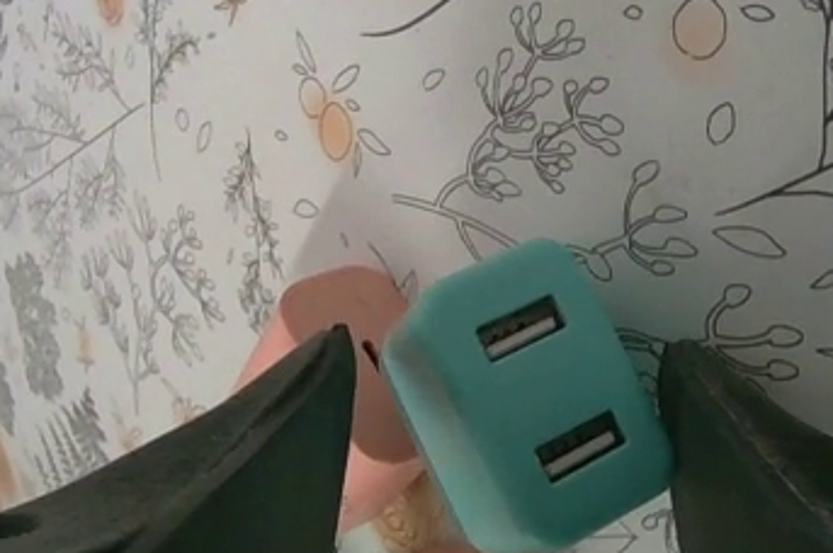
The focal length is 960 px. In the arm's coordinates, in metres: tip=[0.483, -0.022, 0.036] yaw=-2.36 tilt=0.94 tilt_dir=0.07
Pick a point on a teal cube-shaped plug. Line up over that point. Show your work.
Teal cube-shaped plug: pixel (525, 430)
Going straight down, the gripper lands at: (506, 358)
Gap right in the image ≈ 0.017 m
Gap up in the image ≈ -0.001 m
Image right, in the arm's axes = (cos(yaw), sin(yaw)) = (cos(-2.36), sin(-2.36)) = (-0.710, -0.704)
Image up, in the arm's axes = (-sin(yaw), cos(yaw)) = (0.704, -0.710)
Move = gap right × image right + gap up × image up = 0.017 × (-0.710, -0.704) + (-0.001) × (0.704, -0.710) = (-0.013, -0.011) m
New position = tip + move = (0.483, -0.022) + (-0.013, -0.011) = (0.470, -0.033) m
Length of the move = √((-0.013)² + (-0.011)²) = 0.017 m
Lined up to begin with (within 0.02 m)? 0.017 < 0.02, so yes
